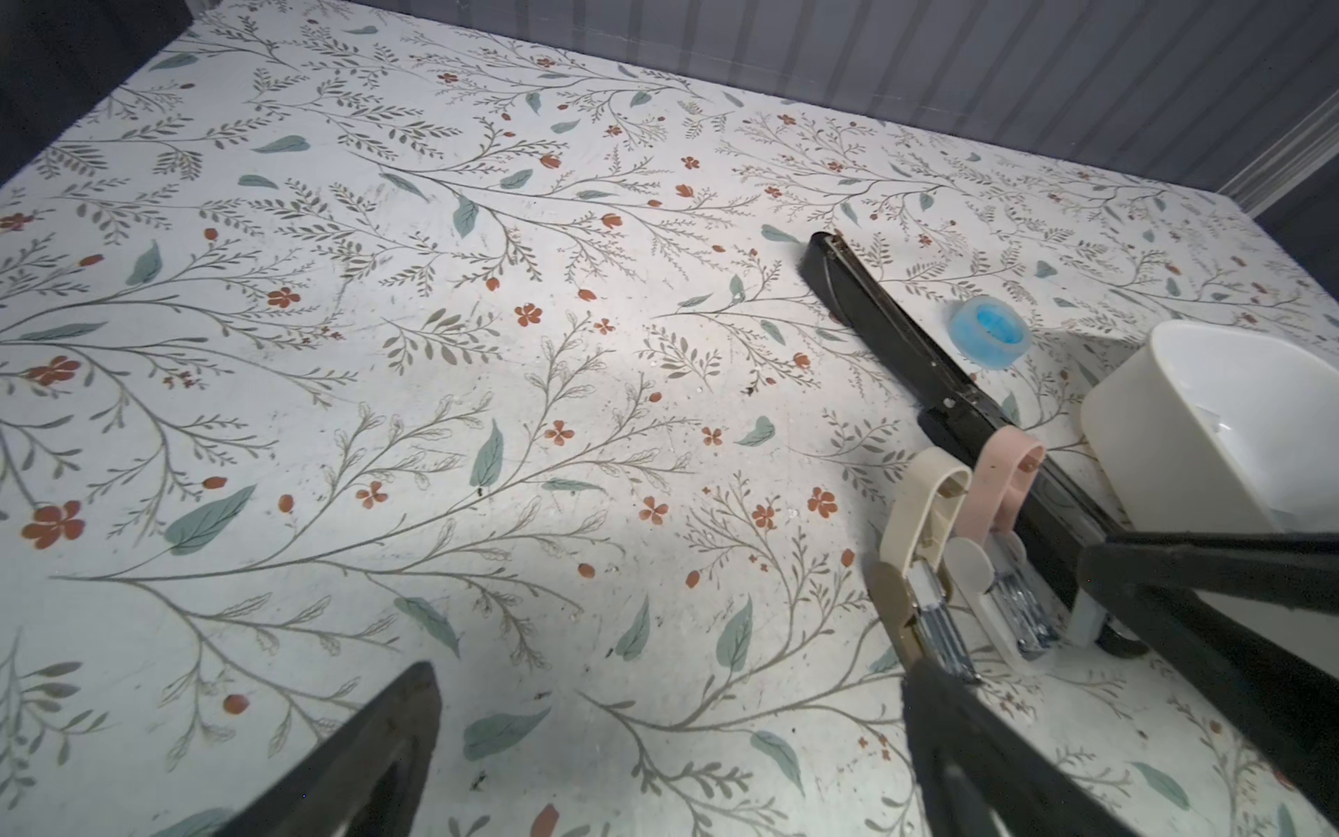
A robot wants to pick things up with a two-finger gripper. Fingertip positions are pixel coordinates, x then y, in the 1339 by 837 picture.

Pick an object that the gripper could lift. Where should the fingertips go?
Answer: [[944, 305], [1026, 373]]

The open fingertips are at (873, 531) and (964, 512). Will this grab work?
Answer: Yes

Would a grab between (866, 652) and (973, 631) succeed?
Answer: Yes

